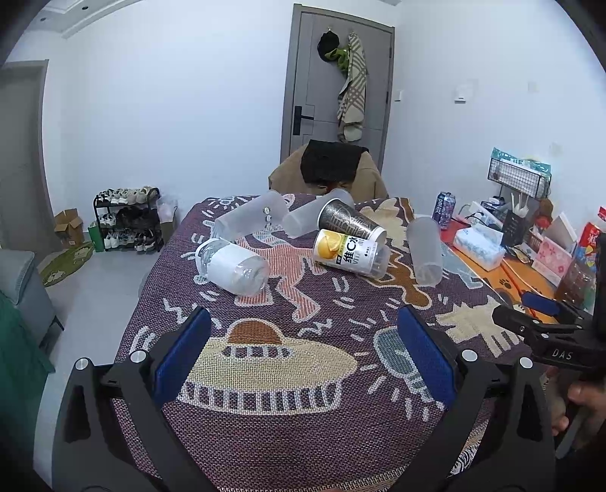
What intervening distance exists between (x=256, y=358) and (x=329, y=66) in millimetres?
1962

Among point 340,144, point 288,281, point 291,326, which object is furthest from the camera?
point 340,144

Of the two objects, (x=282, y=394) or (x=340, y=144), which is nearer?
(x=282, y=394)

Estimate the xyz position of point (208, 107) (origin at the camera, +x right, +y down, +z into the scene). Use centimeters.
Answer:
(-72.2, -103.9, 146.2)

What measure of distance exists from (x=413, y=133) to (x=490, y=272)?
1354 mm

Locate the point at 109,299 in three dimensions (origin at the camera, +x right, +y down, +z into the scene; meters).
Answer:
(-1.363, 0.403, 1.182)

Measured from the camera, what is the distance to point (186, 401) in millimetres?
179

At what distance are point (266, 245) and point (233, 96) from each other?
1.555 m

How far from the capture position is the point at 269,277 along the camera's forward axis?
1.274 feet

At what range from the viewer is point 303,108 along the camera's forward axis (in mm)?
1599

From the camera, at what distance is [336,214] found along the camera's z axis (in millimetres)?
487

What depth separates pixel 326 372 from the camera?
237 millimetres

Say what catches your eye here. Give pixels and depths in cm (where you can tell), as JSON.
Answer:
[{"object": "yellow-labelled bottle", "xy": [350, 256], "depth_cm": 38.5}, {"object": "dark printed paper cup", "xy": [350, 223], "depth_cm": 46.8}, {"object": "clear white-labelled bottle", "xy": [233, 267]}, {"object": "woven patterned table", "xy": [288, 428], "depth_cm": 17.4}]

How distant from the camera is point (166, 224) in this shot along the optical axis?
1.664m

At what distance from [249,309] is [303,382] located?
13.7 cm

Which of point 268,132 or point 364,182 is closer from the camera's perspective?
point 364,182

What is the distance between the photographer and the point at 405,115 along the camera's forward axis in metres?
1.486

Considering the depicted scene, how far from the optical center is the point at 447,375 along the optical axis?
6.0cm
